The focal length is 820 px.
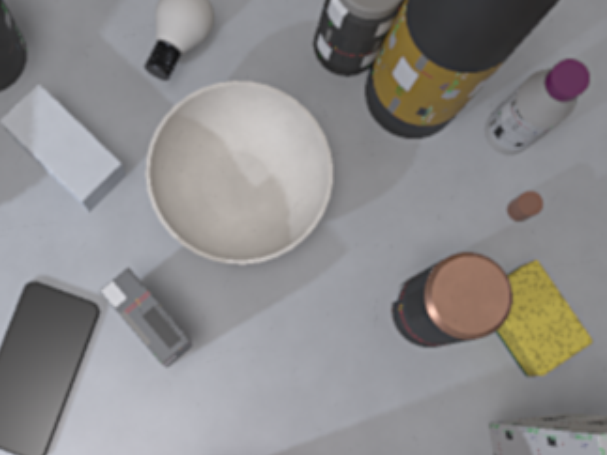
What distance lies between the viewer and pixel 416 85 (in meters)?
0.659

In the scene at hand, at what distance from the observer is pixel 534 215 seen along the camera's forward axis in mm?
737

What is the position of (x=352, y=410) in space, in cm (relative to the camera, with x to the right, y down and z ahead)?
(4.3, 16.1, 71.2)

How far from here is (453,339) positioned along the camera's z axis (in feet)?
2.062

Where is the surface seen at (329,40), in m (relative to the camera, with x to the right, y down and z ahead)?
(0.021, -0.157, 0.715)

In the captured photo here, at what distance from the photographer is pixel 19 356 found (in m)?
0.680

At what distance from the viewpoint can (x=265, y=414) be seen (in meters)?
0.703

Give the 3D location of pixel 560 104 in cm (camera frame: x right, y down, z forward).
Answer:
(19.8, -9.4, 66.9)

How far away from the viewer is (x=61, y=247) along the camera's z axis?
71.1cm

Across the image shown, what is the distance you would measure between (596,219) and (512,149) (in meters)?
0.102

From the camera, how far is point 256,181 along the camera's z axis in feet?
2.425

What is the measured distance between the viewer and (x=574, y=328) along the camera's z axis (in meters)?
0.713

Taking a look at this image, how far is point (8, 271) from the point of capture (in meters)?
0.701
